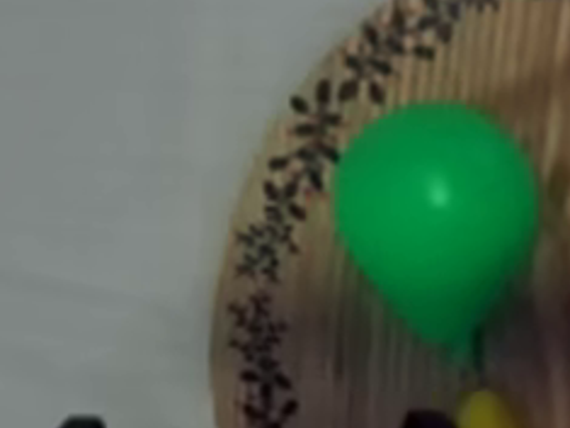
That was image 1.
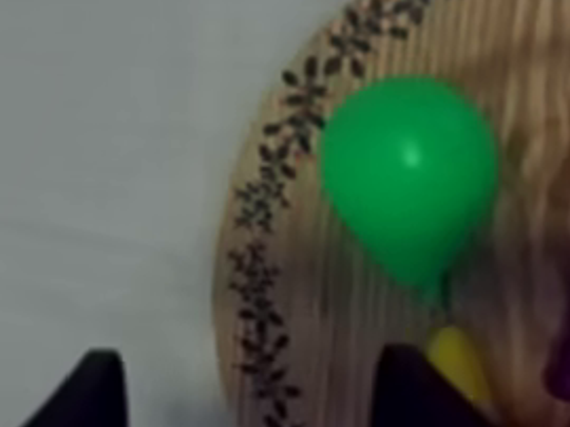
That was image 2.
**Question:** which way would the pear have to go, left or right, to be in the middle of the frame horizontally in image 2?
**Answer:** left

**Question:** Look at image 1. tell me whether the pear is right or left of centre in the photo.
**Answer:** right

